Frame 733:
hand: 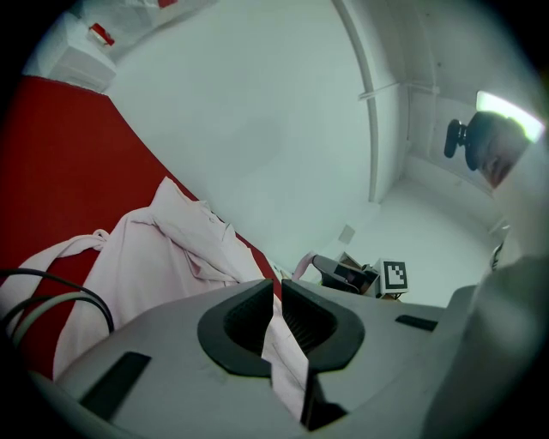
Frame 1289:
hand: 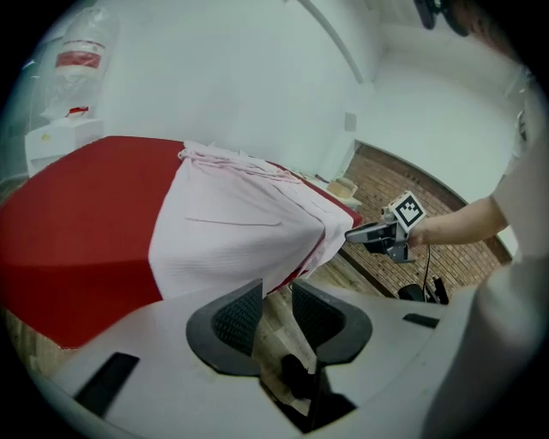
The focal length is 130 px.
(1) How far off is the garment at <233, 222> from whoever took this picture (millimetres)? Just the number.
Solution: 176
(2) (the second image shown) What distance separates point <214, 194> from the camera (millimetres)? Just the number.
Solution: 218
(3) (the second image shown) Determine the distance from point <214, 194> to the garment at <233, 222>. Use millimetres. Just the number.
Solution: 82
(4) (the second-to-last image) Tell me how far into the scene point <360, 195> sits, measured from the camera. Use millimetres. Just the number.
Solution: 1283
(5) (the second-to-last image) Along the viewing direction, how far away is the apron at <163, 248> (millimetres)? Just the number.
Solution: 192
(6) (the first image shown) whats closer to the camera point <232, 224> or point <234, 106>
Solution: point <234, 106>
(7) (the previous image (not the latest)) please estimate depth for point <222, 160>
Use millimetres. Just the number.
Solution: 509
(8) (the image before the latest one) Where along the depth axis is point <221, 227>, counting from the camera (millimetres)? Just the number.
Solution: 569
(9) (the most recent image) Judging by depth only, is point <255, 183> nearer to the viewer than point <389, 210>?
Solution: No.
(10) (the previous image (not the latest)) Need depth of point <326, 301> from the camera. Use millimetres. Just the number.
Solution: 69
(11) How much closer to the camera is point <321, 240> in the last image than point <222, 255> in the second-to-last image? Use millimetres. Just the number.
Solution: 53
